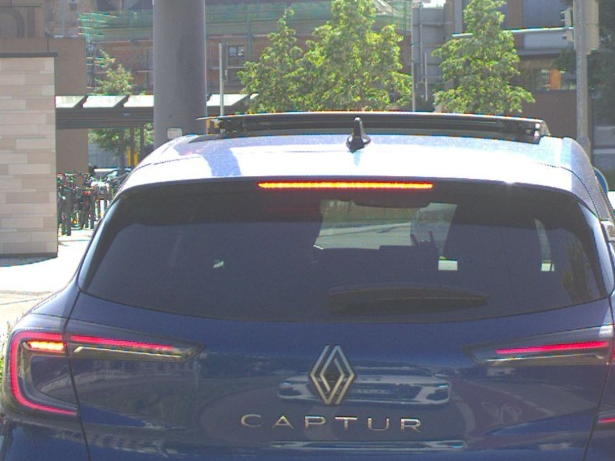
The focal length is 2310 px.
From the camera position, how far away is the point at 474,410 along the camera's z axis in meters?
4.95

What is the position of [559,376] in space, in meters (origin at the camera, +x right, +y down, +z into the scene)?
(0.54, 0.31, 4.99)

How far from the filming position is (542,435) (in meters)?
4.95

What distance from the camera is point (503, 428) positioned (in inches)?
196

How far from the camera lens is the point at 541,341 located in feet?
16.4

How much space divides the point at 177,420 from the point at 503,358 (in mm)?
715

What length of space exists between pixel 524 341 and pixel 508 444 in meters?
0.22

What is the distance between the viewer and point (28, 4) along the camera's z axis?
230 ft

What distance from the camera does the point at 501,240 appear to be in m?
5.23

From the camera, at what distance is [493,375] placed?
4896 millimetres

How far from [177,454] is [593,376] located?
92cm

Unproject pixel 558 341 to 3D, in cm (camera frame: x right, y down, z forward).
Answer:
(54, 24, 500)

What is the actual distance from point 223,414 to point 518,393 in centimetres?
63

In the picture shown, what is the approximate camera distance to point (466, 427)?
16.1ft

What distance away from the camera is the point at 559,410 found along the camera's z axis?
16.3 ft

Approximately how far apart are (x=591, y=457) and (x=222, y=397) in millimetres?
806

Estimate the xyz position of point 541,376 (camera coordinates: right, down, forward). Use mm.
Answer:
(508, 315, 5027)

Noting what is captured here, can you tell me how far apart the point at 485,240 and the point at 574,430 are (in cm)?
50
